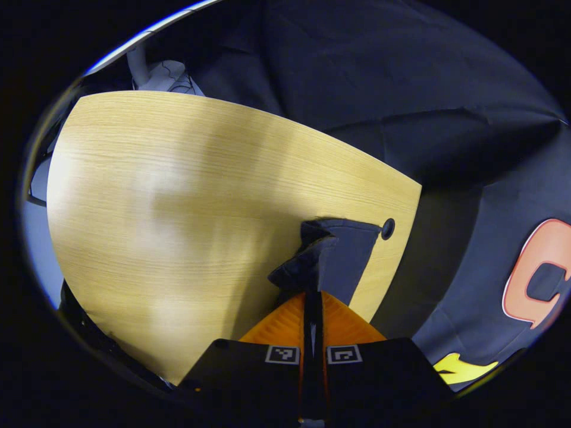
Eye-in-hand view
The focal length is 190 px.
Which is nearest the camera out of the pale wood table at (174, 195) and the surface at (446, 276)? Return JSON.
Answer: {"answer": "pale wood table at (174, 195)"}
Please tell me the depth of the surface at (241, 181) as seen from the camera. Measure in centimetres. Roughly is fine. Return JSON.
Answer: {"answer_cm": 22}
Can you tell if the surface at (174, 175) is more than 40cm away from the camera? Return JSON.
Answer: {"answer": false}
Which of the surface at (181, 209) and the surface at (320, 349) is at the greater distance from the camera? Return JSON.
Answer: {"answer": "surface at (181, 209)"}
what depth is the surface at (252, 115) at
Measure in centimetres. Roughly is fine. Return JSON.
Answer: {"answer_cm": 20}
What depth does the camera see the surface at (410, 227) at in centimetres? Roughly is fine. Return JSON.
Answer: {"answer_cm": 47}
